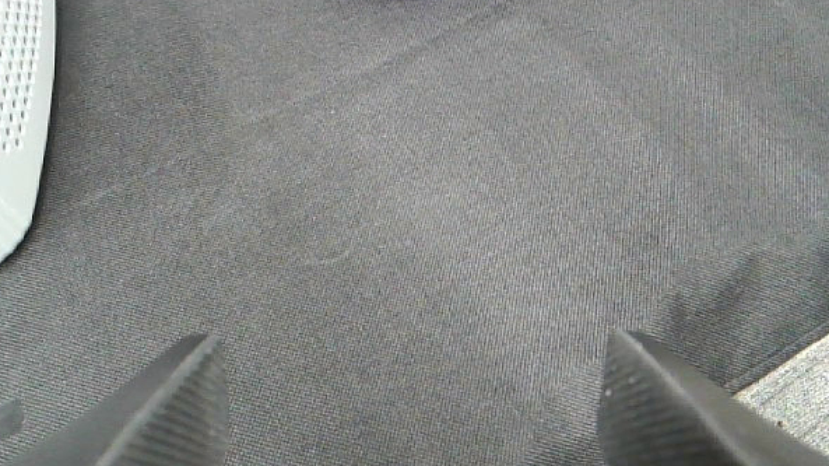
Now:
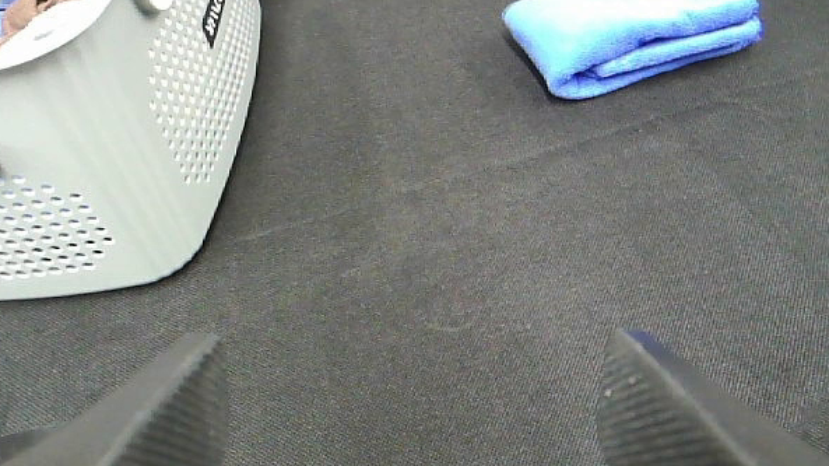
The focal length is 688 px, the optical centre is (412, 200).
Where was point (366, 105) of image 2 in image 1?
[195, 28]
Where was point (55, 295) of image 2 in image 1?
out of view
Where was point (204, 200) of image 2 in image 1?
[22, 170]
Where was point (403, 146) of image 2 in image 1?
[245, 69]
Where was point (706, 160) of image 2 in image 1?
[558, 38]
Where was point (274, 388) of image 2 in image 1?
[149, 361]
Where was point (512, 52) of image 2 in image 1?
out of view
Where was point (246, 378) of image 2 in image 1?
[115, 357]
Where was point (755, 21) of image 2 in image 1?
out of view
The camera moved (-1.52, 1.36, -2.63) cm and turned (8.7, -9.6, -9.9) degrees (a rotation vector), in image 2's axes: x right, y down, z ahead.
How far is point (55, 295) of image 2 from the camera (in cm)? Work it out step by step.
Same point in image 1: out of view, so can't triangulate
Depth ≈ 43.8 cm
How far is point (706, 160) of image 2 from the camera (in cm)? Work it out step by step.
Same point in image 1: (558, 38)
Lens distortion: small
Corrected for the turn = (558, 38) rotated by (-8.7, 9.6, 9.9) degrees = (697, 178)
Disparity in y = 178 − 160 = 18 px
Pixels from centre = 178 − 200 = -22 px
Depth = (focal length × move down − pixels from centre × move ahead) ÷ disparity = (688 × 1.36 − (-22) × (-2.63)) ÷ 18 = (935.68 − 57.86) ÷ 18 = 877.82 ÷ 18 = 48.8 cm
